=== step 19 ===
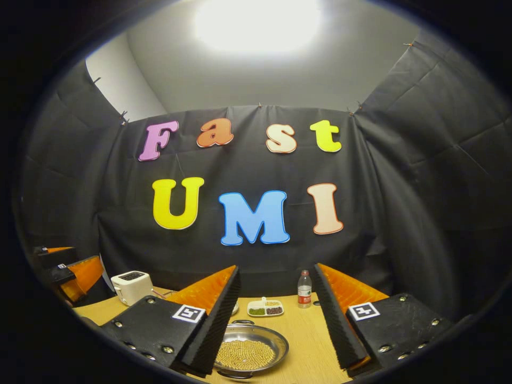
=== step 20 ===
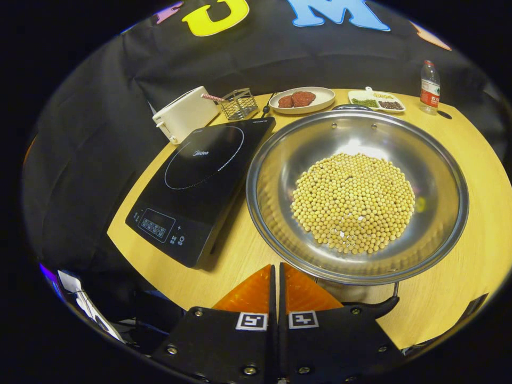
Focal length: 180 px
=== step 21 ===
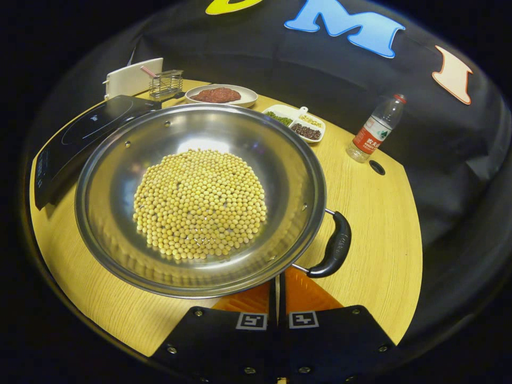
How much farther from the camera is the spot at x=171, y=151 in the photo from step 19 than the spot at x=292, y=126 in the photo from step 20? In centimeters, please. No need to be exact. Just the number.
72
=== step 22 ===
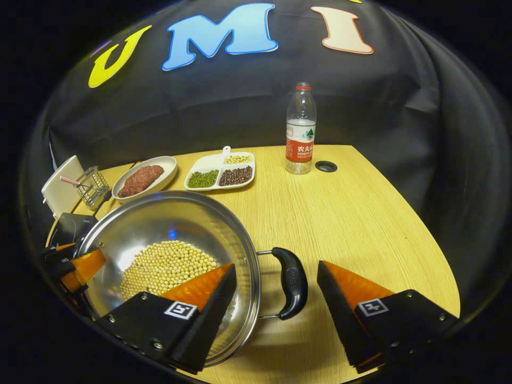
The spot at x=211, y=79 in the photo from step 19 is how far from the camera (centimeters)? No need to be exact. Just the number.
179
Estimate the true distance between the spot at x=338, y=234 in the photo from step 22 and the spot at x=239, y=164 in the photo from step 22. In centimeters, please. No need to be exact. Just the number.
28
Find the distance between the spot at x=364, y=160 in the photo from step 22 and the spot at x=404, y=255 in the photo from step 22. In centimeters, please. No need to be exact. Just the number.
34
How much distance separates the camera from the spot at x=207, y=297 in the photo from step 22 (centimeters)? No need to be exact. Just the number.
8
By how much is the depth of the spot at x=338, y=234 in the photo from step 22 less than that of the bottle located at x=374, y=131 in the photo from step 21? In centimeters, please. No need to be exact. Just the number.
5
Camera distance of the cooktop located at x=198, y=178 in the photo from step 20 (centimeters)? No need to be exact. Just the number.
29
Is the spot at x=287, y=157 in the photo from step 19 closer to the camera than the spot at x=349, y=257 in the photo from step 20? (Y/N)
N
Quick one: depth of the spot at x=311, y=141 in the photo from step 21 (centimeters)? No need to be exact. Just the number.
34
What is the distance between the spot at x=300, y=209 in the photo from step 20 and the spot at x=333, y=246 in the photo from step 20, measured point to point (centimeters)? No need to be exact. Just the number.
7
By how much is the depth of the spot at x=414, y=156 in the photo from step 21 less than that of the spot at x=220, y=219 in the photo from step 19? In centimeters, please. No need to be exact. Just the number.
49
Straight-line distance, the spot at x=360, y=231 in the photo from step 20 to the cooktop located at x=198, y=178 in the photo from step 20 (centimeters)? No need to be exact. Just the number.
27
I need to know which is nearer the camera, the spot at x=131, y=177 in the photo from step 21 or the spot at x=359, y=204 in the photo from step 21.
spot at x=131, y=177 in the photo from step 21
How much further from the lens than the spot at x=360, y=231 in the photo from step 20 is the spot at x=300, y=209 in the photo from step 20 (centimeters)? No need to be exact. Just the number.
5
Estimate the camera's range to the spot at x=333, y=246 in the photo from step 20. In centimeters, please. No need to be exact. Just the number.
17
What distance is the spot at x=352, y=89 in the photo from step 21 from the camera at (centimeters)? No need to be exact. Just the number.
36
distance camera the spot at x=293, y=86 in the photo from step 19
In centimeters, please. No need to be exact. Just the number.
184
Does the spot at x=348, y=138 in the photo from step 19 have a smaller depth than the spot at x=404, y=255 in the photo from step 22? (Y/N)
N
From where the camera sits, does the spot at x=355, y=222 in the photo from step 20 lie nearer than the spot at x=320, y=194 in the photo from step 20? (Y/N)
Y
